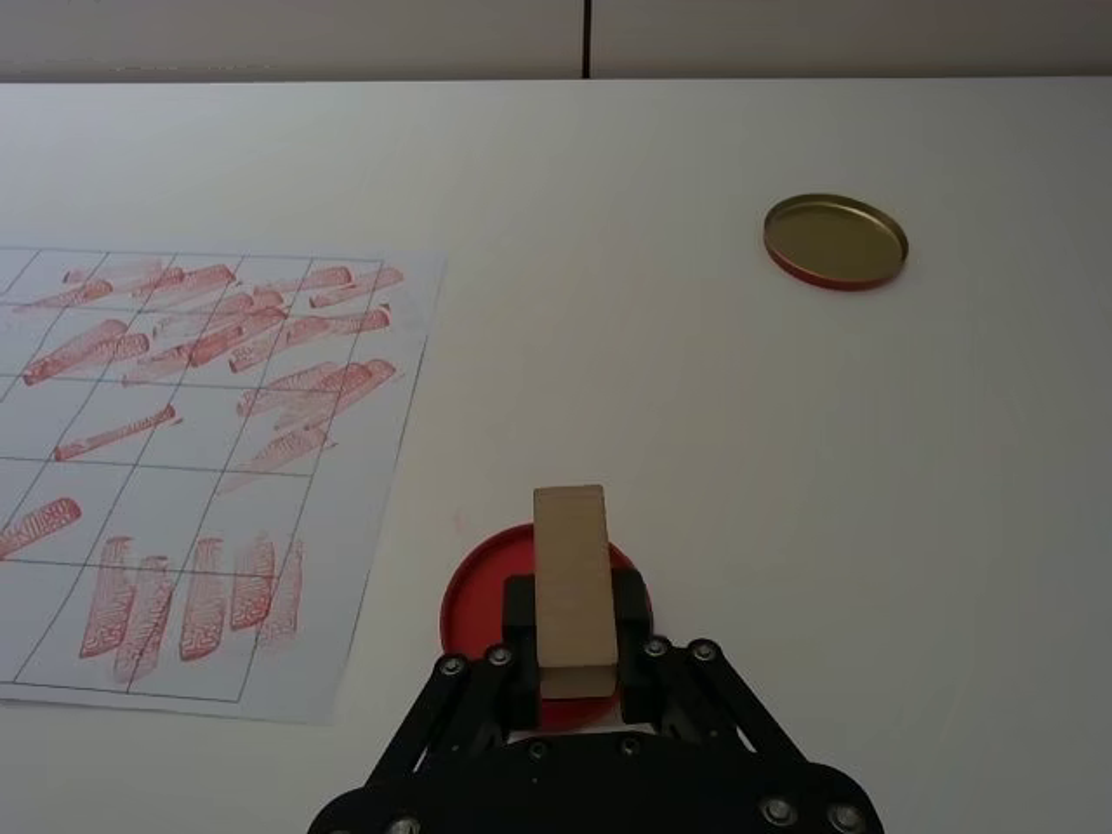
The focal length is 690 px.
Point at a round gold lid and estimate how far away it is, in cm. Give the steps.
Pixel: (834, 240)
Edge pixels: (763, 230), (907, 254)
Size in the image = sqrt((907 - 763)**2 + (254 - 230)**2) = 146 px
Actual size ~ 6.7 cm
Distance = focal length * actual size / size in the image = 690 * 6.7 / 146 = 31.7 cm
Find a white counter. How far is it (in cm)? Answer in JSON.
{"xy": [730, 452], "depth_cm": 25.8}
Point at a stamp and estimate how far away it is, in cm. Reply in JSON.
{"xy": [572, 600], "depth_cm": 16.0}
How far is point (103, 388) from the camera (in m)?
0.269
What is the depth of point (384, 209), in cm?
33.4
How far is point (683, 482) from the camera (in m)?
0.250
